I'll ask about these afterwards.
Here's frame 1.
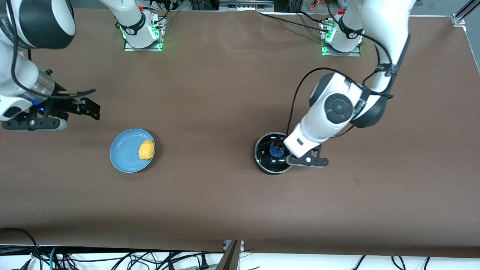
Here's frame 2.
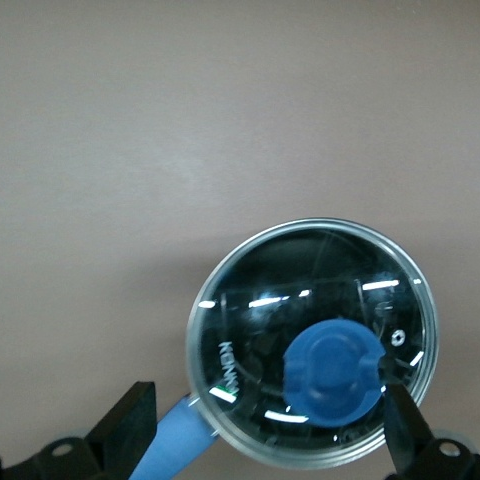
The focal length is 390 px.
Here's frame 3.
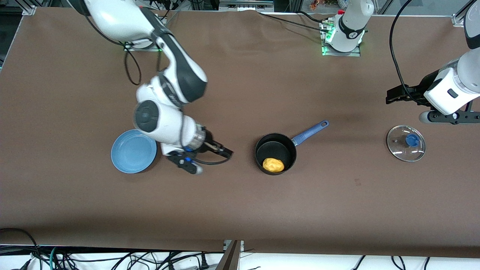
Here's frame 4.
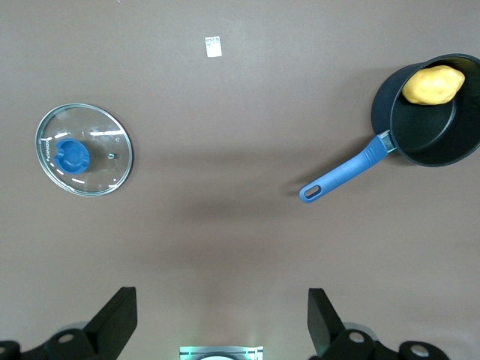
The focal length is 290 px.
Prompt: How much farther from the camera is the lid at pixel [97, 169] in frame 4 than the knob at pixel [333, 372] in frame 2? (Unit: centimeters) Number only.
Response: 32.4

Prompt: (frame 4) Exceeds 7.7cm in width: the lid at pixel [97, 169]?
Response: Yes

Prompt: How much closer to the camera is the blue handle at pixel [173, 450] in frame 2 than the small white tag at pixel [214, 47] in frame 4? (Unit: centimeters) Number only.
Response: 22.9

